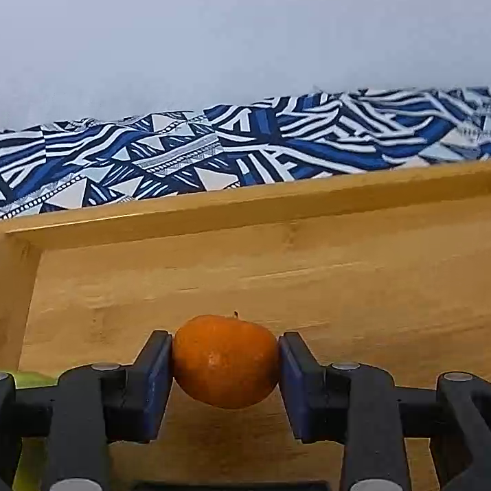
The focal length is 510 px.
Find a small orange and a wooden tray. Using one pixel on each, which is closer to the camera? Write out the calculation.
Small orange: at (225, 358), depth ≈ 13.3 cm
Wooden tray: at (485, 268), depth ≈ 22.0 cm
Comparison: 13.3 < 22.0
Answer: small orange
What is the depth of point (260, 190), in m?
0.253
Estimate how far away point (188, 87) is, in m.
0.437
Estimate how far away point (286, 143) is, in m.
0.349
